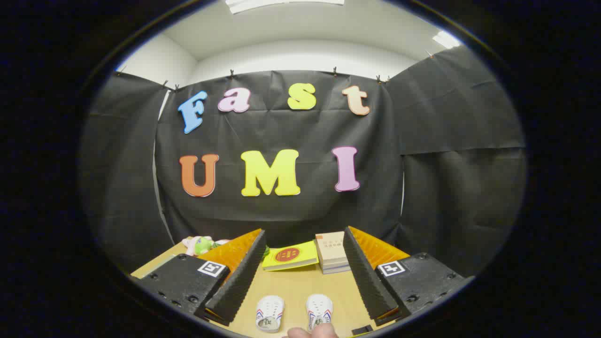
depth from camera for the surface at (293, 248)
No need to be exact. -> Around 68 centimeters
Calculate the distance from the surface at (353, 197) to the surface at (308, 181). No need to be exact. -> Around 32 centimeters
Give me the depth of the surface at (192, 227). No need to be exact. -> Around 77 centimeters
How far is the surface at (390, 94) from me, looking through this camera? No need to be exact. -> Around 95 centimeters
